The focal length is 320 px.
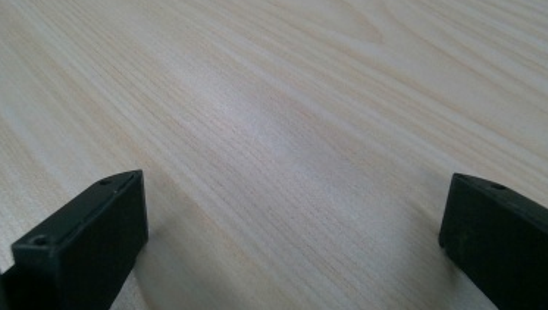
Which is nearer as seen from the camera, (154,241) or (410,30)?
(154,241)

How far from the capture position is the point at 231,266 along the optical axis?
0.09m

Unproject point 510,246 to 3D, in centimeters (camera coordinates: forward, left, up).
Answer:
(6.7, -4.9, -1.9)

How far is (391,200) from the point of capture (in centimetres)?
10.6

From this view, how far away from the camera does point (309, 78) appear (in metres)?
0.13

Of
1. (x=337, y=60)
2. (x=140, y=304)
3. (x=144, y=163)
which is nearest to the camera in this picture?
(x=140, y=304)

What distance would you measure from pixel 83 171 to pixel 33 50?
0.221 ft

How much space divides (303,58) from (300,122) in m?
0.03

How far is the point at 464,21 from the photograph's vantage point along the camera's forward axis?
149 millimetres

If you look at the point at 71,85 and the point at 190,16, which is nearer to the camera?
the point at 71,85

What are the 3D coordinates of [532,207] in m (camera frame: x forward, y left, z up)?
(0.067, -0.053, -0.011)

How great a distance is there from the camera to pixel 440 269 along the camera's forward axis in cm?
9.6

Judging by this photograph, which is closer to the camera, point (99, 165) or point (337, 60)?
point (99, 165)

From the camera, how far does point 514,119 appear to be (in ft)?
0.41

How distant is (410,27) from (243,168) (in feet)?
0.33

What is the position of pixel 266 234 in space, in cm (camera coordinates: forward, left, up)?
(9.9, 0.2, -2.5)

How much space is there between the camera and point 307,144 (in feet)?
0.38

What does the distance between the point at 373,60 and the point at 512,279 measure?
9.4 cm

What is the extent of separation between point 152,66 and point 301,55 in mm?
62

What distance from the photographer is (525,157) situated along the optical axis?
0.12 meters

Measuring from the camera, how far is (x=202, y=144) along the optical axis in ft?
0.37

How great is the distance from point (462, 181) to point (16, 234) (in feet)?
0.42

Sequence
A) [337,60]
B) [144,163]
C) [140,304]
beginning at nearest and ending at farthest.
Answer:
[140,304]
[144,163]
[337,60]
